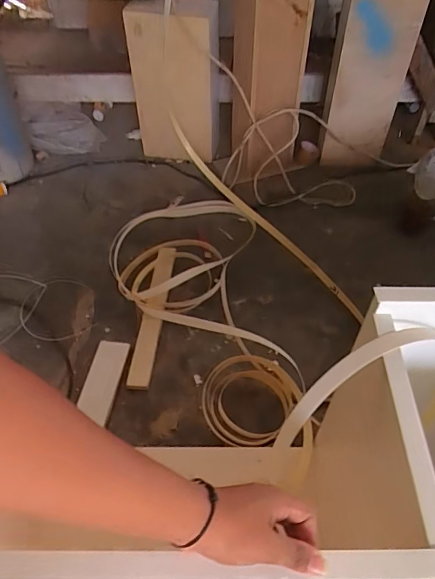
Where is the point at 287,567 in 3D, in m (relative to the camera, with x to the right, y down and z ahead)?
(0.057, 0.228, 0.350)

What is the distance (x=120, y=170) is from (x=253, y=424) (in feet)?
3.79

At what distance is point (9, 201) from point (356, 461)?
1403 mm

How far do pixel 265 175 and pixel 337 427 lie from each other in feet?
3.51

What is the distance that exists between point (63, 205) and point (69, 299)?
1.443 ft

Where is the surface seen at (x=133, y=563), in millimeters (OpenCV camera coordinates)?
(-70, 231, 364)

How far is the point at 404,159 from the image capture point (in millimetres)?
1937

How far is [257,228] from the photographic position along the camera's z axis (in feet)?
4.71

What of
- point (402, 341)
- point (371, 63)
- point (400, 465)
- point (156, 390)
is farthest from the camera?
point (371, 63)

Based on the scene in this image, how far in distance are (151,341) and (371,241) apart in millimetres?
816

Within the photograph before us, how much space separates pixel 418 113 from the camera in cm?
182.0

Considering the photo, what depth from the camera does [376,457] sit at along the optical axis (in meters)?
0.85

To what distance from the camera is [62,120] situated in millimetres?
1897

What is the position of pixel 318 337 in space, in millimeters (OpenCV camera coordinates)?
(287, 136, 1243)

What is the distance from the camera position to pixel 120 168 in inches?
68.81

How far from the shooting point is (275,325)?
1.26 meters

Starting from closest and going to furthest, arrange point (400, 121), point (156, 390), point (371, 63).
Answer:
point (156, 390)
point (371, 63)
point (400, 121)

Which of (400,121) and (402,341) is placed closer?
(402,341)

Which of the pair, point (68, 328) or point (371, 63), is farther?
point (371, 63)

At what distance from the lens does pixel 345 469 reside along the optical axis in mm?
877

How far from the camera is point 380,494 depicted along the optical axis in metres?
0.84

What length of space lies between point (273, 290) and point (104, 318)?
1.577 feet

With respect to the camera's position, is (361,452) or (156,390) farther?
(156,390)
